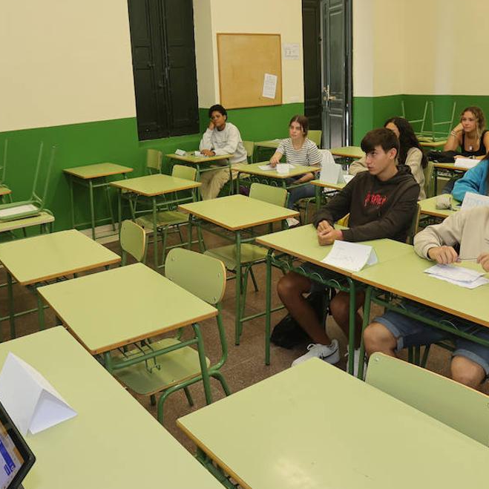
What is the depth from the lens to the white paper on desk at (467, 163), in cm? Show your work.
Opposite edges: (454, 159), (478, 162)
Actual span parallel to the image plane ≈ 20.2 cm
Span in pixels = √((478 − 454)² + (162 − 159)²) = 24 px
Focal length ≈ 540 px
Distance = focal length × actual span / span in pixels = 540 × 20.2 / 24 = 454.5 cm
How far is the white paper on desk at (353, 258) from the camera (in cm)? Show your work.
Opposite edges: (326, 254), (377, 261)
Actual span parallel to the image plane ≈ 22.8 cm
Span in pixels = √((377 − 326)² + (261 − 254)²) = 51 px
Distance = focal length × actual span / span in pixels = 540 × 22.8 / 51 = 241.4 cm
